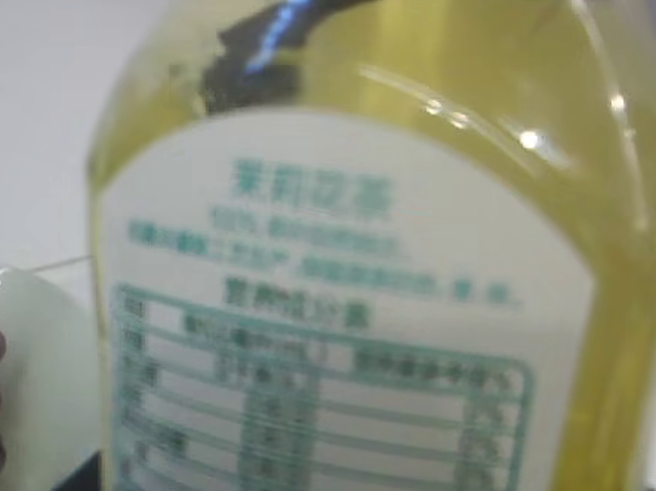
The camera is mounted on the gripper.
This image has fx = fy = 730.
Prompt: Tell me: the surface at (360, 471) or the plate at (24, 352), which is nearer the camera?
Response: the surface at (360, 471)

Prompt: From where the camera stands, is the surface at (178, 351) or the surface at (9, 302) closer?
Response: the surface at (178, 351)

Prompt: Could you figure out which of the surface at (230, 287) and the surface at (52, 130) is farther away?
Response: the surface at (52, 130)

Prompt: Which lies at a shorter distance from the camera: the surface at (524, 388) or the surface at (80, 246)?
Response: the surface at (524, 388)

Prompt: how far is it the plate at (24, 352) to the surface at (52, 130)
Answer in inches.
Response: about 11.2 in

